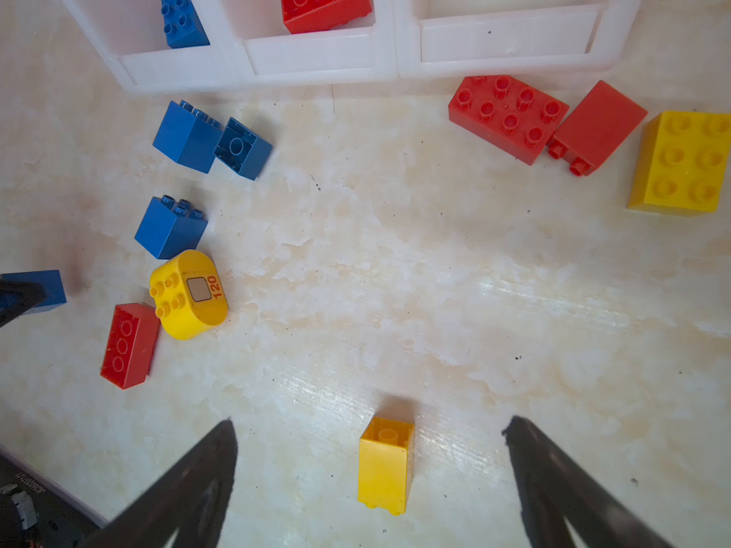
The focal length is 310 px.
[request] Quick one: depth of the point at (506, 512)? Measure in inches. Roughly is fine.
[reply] 8
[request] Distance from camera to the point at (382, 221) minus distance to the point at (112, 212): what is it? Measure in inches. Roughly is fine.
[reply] -3
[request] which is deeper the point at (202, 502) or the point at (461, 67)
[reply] point at (461, 67)
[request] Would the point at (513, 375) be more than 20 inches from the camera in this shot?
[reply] No
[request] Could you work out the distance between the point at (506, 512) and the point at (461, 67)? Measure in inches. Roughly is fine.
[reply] 11
